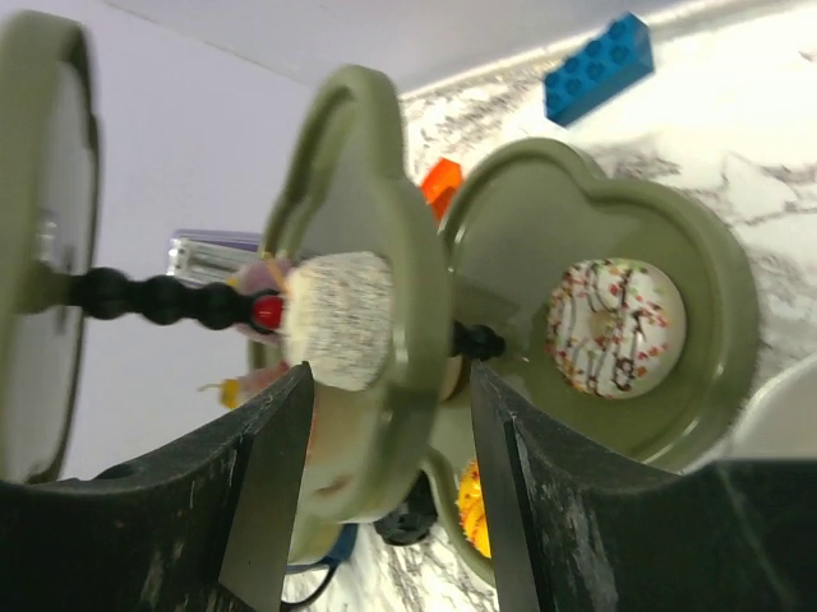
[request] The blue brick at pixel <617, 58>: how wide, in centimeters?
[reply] 3.3
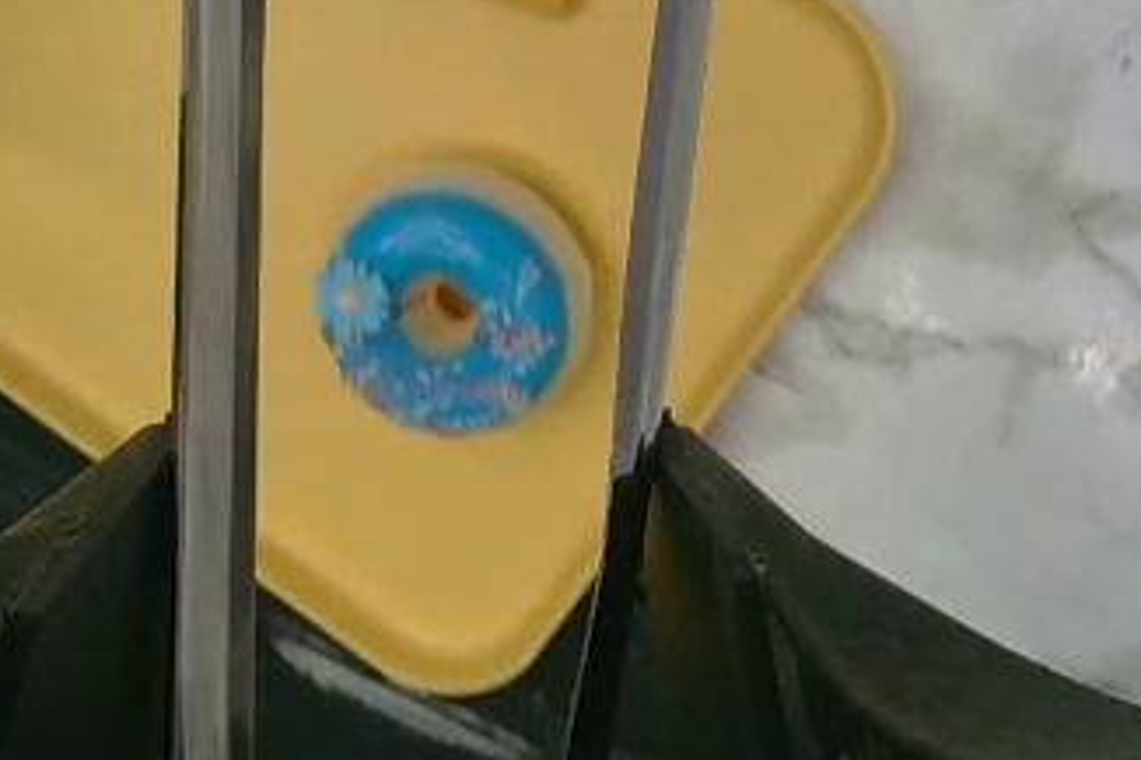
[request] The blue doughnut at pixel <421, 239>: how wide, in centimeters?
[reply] 6.2
